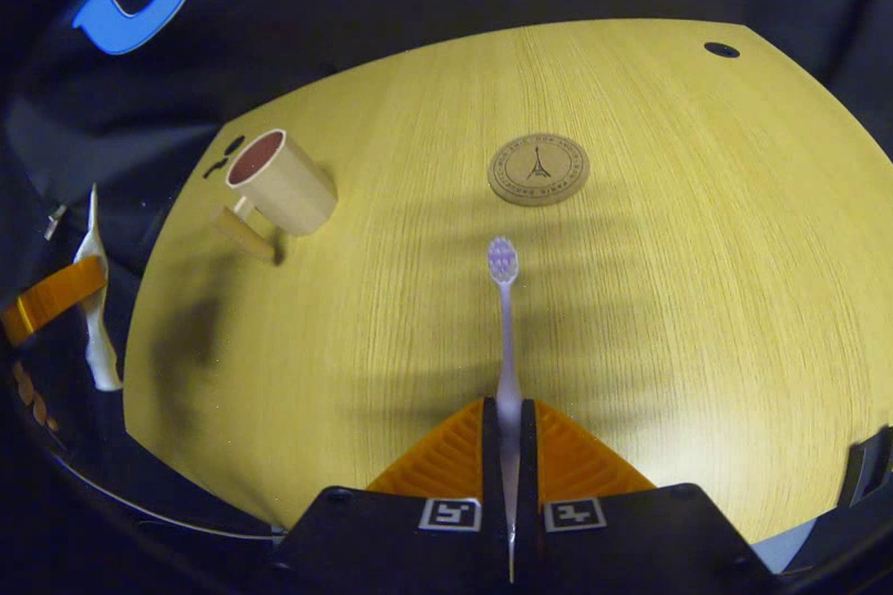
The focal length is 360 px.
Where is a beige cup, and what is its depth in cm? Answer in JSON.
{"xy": [281, 184], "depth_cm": 27.7}
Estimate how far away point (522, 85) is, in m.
0.39
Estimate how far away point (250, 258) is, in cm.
34.2
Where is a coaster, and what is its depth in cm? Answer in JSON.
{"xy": [539, 168], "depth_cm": 30.9}
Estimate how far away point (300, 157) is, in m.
0.29
